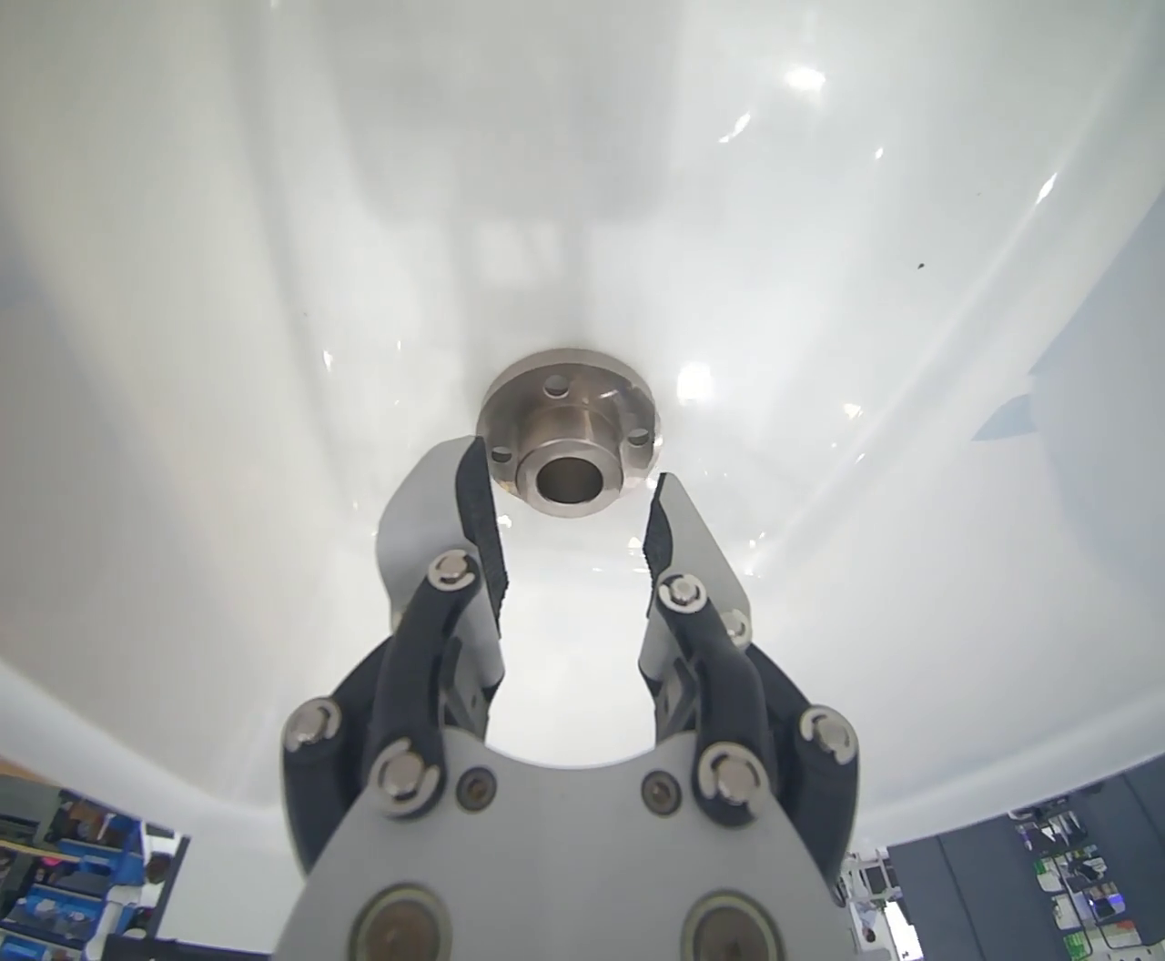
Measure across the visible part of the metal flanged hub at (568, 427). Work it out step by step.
Actual size ≈ 5.1 cm
Opposite edges: (542, 352), (598, 511)
Size in pixels = √((598 - 542)² + (511 - 352)²) = 169 px
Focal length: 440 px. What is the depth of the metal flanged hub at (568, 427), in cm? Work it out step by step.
Depth = focal length · actual size / size in pixels = 440 · 5.1 / 169 = 13.3 cm
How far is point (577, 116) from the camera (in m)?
0.09
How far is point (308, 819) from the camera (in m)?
0.06
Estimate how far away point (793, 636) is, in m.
0.23
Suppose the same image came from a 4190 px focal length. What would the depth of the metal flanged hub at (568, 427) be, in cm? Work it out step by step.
Depth = focal length · actual size / size in pixels = 4190 · 5.1 / 169 = 126.4 cm
